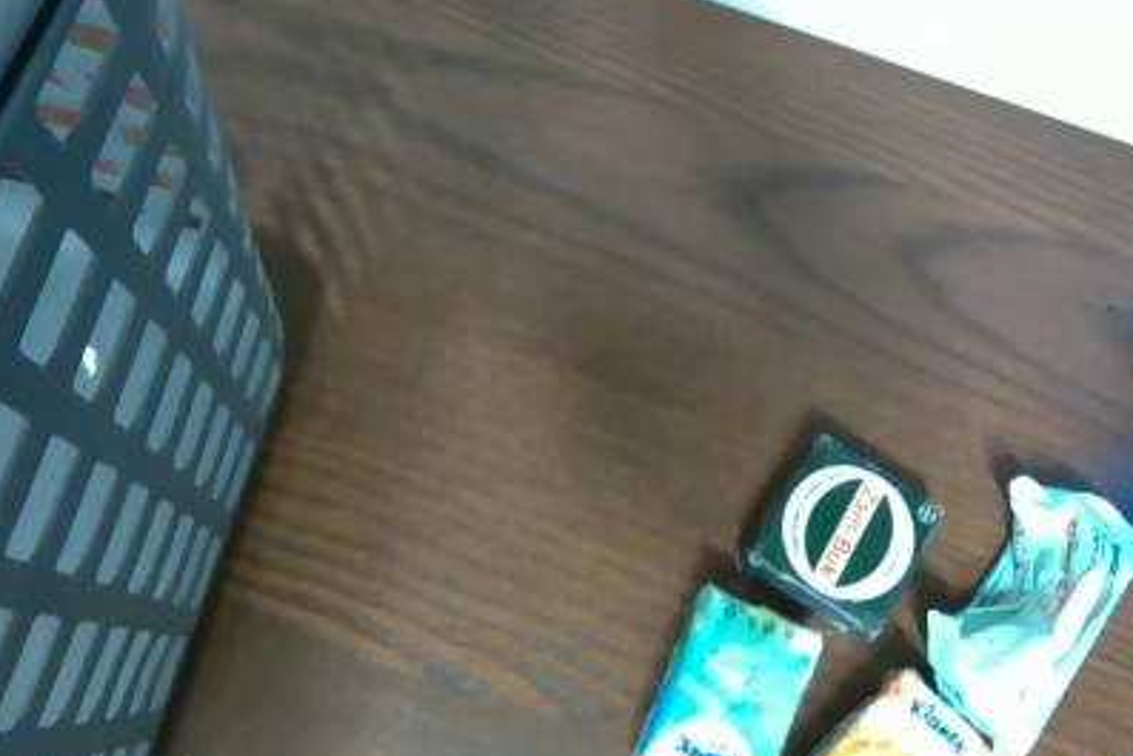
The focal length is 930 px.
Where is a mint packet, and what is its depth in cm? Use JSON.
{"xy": [746, 657], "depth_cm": 35.8}
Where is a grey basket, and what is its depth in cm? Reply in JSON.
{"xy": [4, 338], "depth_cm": 16.2}
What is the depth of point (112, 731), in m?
0.274
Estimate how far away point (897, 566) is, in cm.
37.7
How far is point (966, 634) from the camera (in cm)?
36.9
